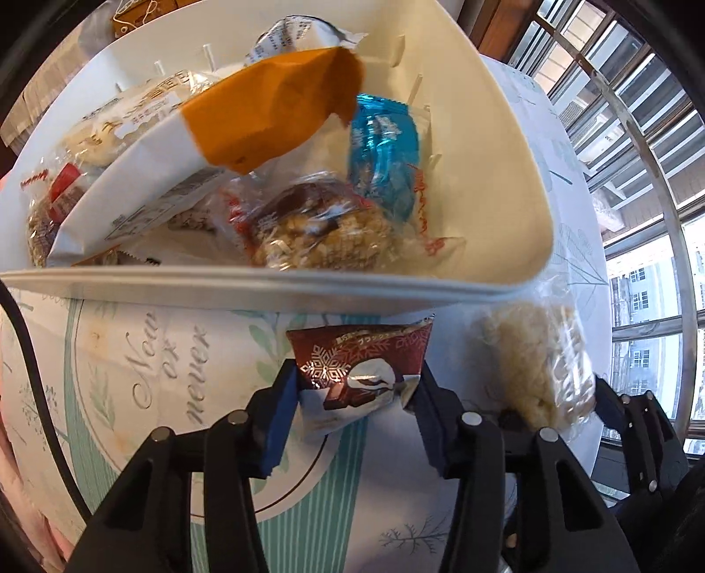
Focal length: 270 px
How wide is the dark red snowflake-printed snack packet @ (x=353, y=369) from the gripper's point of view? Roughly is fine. about 46 millimetres
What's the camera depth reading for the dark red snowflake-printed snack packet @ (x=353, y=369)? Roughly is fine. about 97 millimetres
